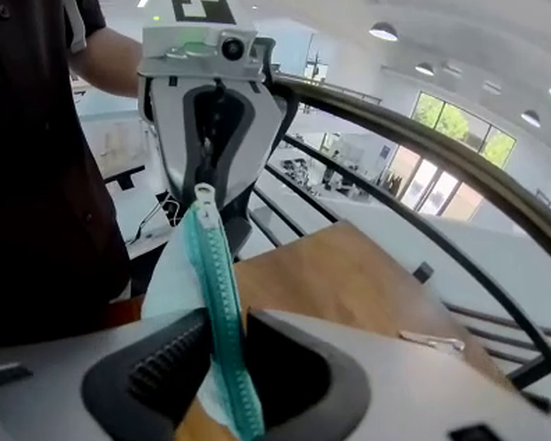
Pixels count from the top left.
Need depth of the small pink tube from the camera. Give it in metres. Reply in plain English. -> I don't see a small pink tube.
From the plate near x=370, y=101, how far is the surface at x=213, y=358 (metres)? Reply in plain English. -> No plate in view, so I can't say.
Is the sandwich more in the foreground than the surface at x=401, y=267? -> I don't see any sandwich in this image.
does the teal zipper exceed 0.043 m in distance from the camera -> Yep
